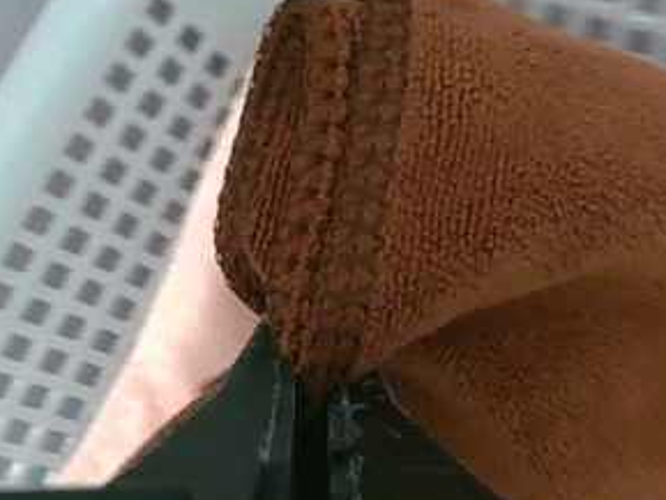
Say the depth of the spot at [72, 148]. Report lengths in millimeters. About 223mm from the camera.
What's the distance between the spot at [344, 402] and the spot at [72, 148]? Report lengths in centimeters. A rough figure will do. They're about 14cm apart.
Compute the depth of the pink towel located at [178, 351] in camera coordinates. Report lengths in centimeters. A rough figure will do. The depth is 24cm.
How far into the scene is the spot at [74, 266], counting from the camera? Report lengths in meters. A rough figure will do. The depth is 0.24m.
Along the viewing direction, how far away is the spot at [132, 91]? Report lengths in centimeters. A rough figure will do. Approximately 23cm.
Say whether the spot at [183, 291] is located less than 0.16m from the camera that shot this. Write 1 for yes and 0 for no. 0
